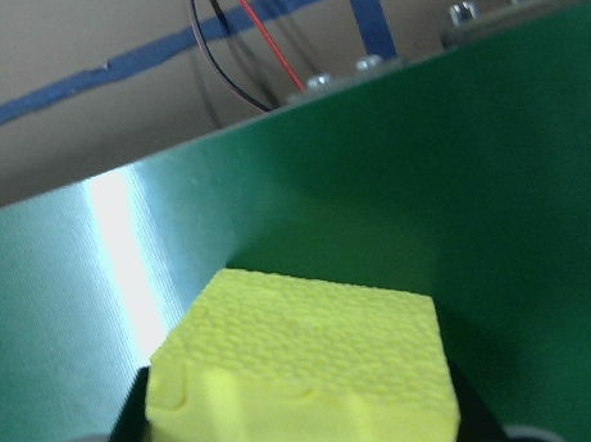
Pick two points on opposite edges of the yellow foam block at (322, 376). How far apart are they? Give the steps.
True size: about 6.4 cm
Edges: (150, 376), (449, 376)
Size in the image = 449 - 150 = 299 px
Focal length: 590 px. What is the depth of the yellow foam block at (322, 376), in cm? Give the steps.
Depth = focal length * true size / size in the image = 590 * 6.4 / 299 = 12.6 cm
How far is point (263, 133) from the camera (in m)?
0.164
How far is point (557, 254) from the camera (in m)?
0.152
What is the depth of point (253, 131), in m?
0.164
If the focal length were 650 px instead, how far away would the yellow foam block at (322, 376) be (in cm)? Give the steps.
Depth = focal length * true size / size in the image = 650 * 6.4 / 299 = 13.9 cm
